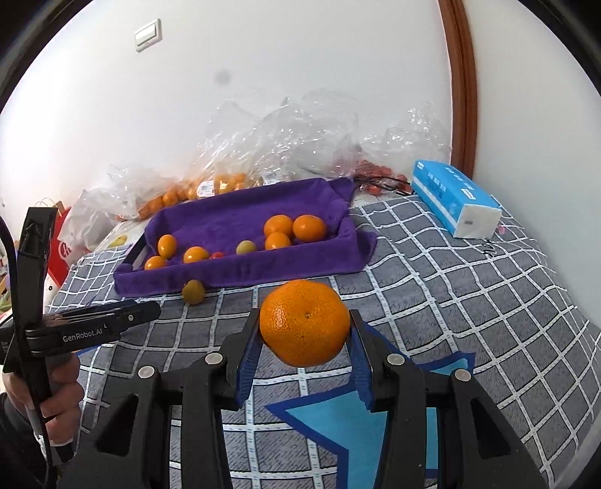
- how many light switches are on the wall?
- just one
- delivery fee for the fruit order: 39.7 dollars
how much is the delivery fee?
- the delivery fee is 39.7 dollars.
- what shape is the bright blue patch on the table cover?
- it looks like a star with a darker blue border.
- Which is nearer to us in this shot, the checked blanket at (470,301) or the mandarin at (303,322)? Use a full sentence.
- In the depth comparison of the checked blanket at (470,301) and the mandarin at (303,322), the closer one is the mandarin.
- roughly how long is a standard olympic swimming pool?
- 50 metres
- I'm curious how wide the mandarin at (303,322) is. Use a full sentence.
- To grasp the mandarin at (303,322), the gripper must open about 40 mm.
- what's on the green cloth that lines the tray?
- the cloth is purple, with fruit on it
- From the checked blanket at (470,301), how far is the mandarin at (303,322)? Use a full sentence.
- The real-world distance between the checked blanket at (470,301) and the mandarin at (303,322) is approximately 190 mm.
